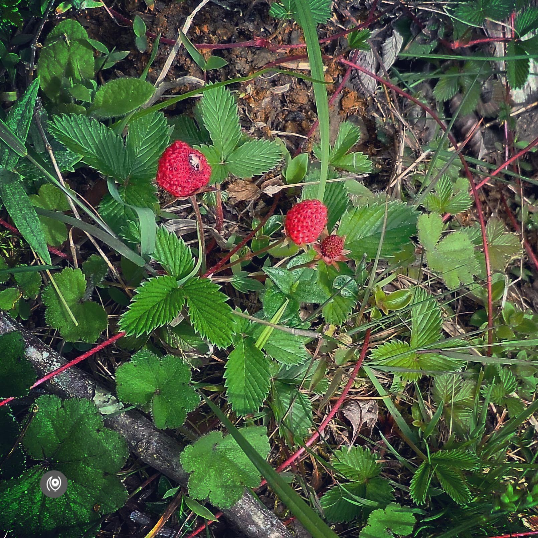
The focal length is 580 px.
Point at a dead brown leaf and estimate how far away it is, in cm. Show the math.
Position in the image: (243, 191)
Edges: (226, 190), (259, 191)
Size in the image = sqrt((259 - 226)**2 + (191 - 190)**2) = 33 px
Real size ~ 1.0 cm
Depth = focal length * real size / size in the image = 580 * 1.0 / 33 = 17.6 cm
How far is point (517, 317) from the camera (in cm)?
18.8
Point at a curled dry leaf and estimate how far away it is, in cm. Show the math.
Position in the image: (360, 415)
Edges: (349, 443), (370, 399)
Size in the image = sqrt((370 - 349)**2 + (443 - 399)**2) = 49 px
Real size ~ 1.5 cm
Depth = focal length * real size / size in the image = 580 * 1.5 / 49 = 17.8 cm
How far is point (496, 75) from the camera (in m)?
0.209
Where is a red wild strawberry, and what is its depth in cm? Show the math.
Position in the image: (182, 170)
Edges: (170, 145), (193, 193)
Size in the image = sqrt((193 - 170)**2 + (193 - 145)**2) = 53 px
Real size ~ 1.2 cm
Depth = focal length * real size / size in the image = 580 * 1.2 / 53 = 13.1 cm
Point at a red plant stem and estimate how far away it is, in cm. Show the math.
Position in the image: (470, 180)
Edges: (341, 57), (489, 354)
Size in the image = sqrt((489 - 341)**2 + (354 - 57)**2) = 332 px
Real size ~ 10.8 cm
Depth = focal length * real size / size in the image = 580 * 10.8 / 332 = 18.9 cm
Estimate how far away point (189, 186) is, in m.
0.134
